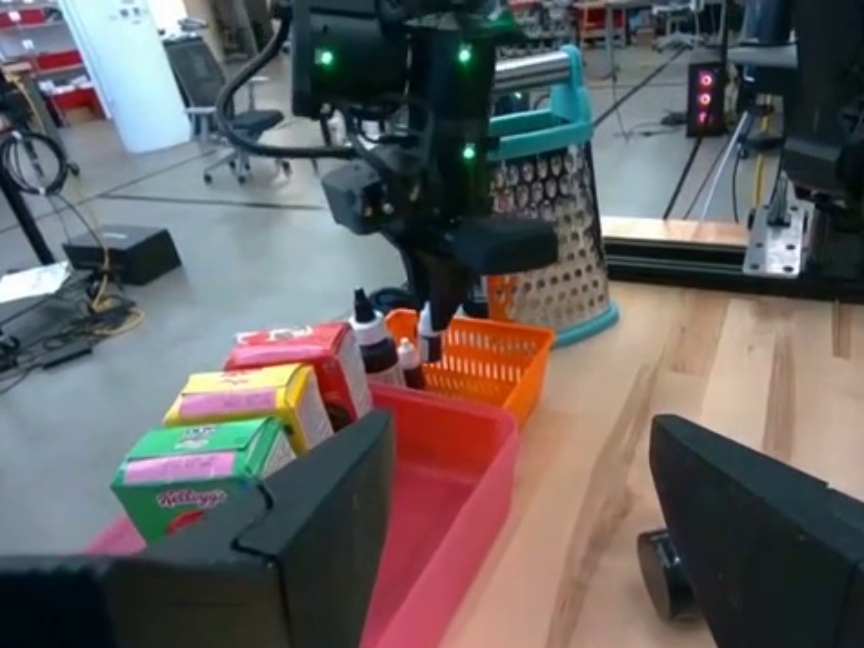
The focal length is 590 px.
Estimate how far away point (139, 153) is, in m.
5.267
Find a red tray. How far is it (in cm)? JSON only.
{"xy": [455, 435], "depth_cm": 40.0}
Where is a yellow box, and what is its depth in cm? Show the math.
Location: (261, 392)
Edge pixels: (186, 384), (327, 414)
Apparent span = sqrt((327 - 186)^2 + (414 - 384)^2) = 144 px
Physical span ≈ 7.9 cm
Depth = focal length * physical span / apparent span = 590 * 7.9 / 144 = 32.4 cm
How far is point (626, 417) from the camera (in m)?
0.451
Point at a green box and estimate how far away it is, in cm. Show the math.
Location: (188, 465)
Edge pixels: (122, 507), (265, 419)
Apparent span = sqrt((265 - 122)^2 + (507 - 419)^2) = 168 px
Physical span ≈ 7.7 cm
Depth = focal length * physical span / apparent span = 590 * 7.7 / 168 = 27.0 cm
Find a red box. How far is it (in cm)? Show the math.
Location: (317, 344)
Edge pixels: (258, 332), (368, 392)
Apparent span = sqrt((368 - 258)^2 + (392 - 332)^2) = 125 px
Physical span ≈ 7.9 cm
Depth = focal length * physical span / apparent span = 590 * 7.9 / 125 = 37.3 cm
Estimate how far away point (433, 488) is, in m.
0.412
